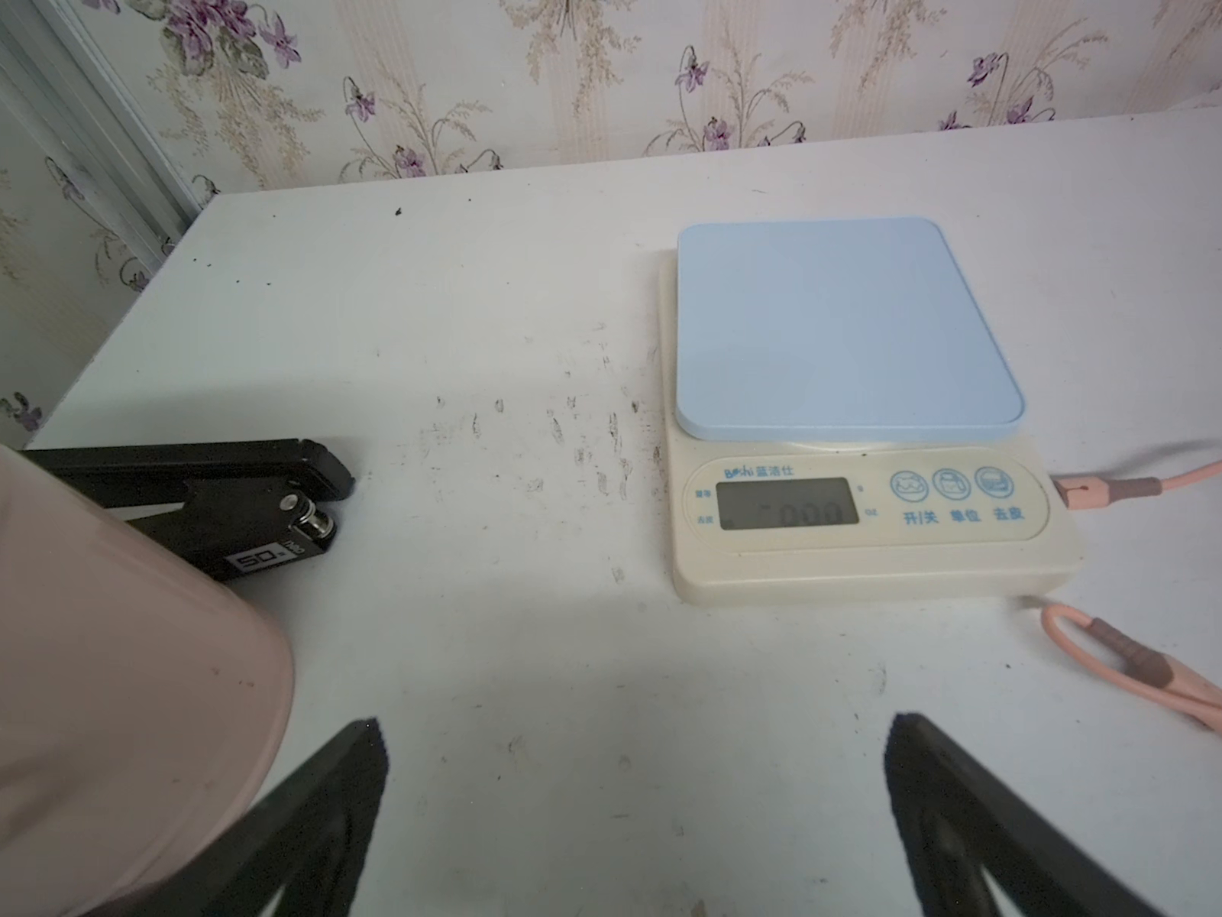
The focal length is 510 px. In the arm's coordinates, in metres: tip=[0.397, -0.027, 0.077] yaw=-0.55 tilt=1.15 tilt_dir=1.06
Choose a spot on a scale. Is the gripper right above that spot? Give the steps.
Scale: pixel (858, 479)
Going straight down, the gripper lands at: (657, 798)
Gap right in the picture ≈ 0.072 m
Gap up in the picture ≈ 0.085 m
Picture right, in the arm's axes = (cos(yaw), sin(yaw)) = (cos(-0.55), sin(-0.55)) = (0.853, -0.523)
Picture up, in the arm's axes = (-sin(yaw), cos(yaw)) = (0.523, 0.853)
Move = gap right * picture right + gap up * picture up = 0.072 * (0.853, -0.523) + 0.085 * (0.523, 0.853) = (0.106, 0.035) m
Target = tip + move = (0.397, -0.027) + (0.106, 0.035) = (0.503, 0.008) m
Length of the move = sqrt(0.106^2 + 0.035^2) = 0.112 m
Lined up (within 0.02 m)? 0.112 >= 0.02, so no
